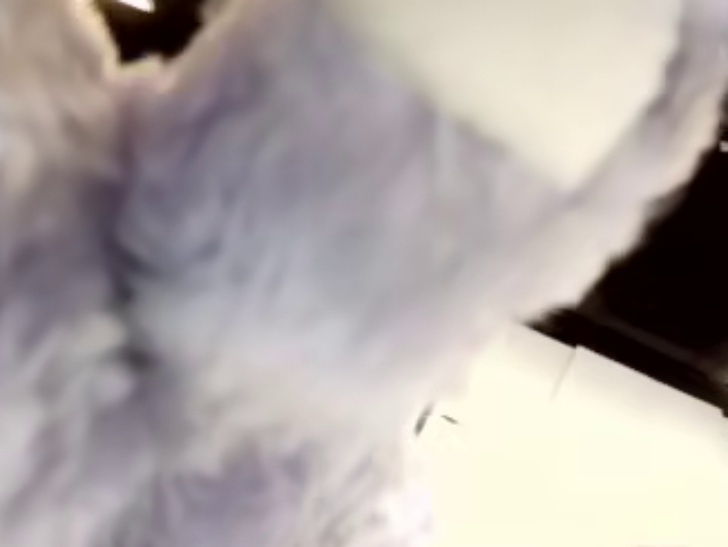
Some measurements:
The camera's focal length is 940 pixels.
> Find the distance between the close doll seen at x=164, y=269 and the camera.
3.0 inches
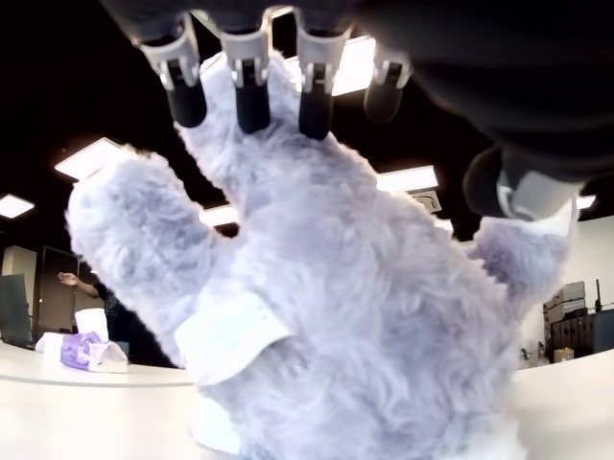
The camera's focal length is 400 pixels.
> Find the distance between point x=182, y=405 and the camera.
11.8 inches
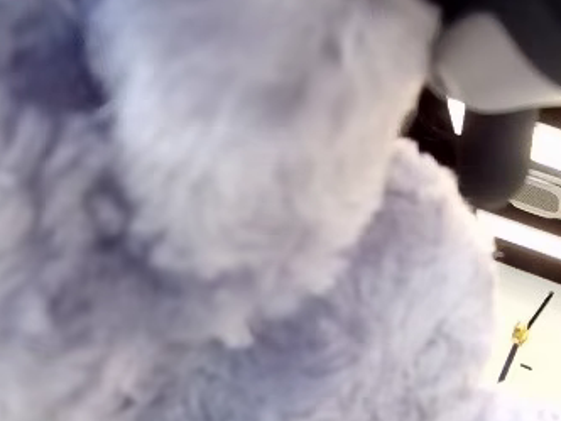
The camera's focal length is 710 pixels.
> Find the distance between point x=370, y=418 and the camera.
4.2 inches
